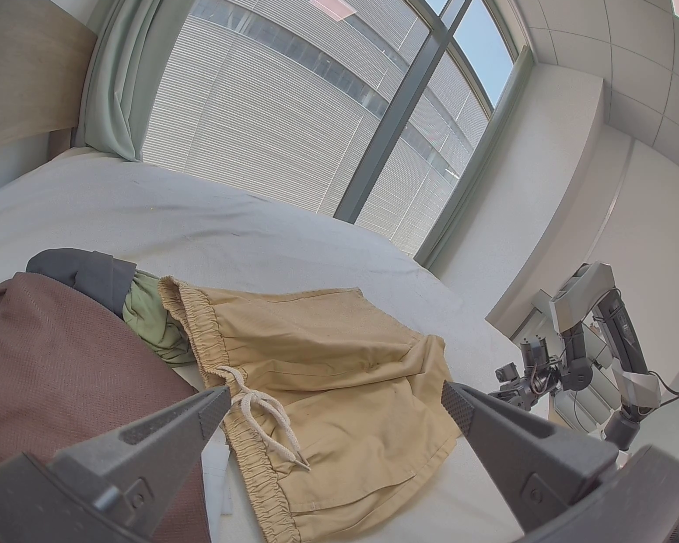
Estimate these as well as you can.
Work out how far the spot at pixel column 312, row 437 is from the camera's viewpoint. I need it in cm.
The spot at pixel column 312, row 437 sits about 21.5 centimeters away.
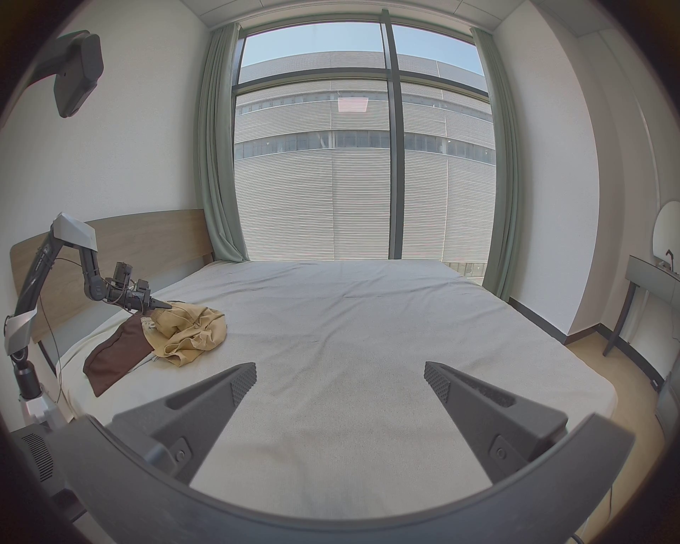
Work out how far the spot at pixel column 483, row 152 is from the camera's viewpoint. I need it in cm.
The spot at pixel column 483, row 152 sits about 119.6 centimeters away.
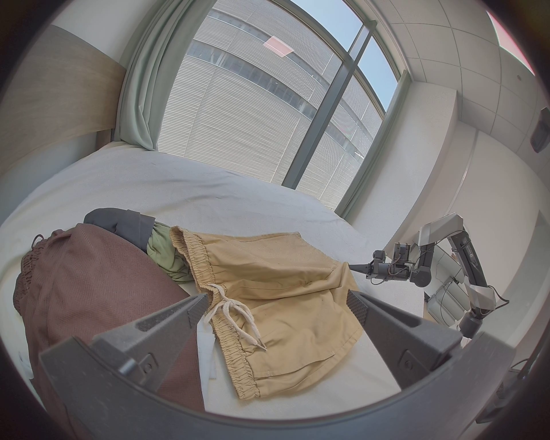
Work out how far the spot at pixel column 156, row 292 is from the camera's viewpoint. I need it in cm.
The spot at pixel column 156, row 292 sits about 16.3 centimeters away.
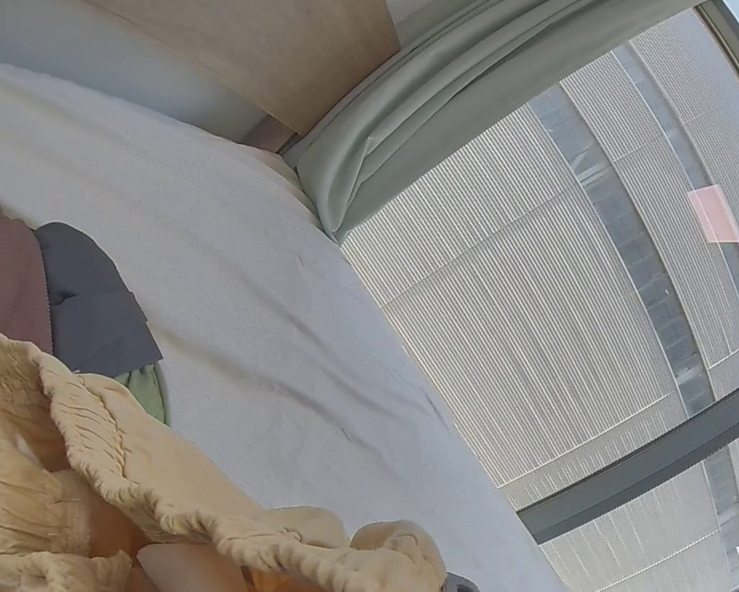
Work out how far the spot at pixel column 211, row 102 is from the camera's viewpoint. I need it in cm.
The spot at pixel column 211, row 102 sits about 80.5 centimeters away.
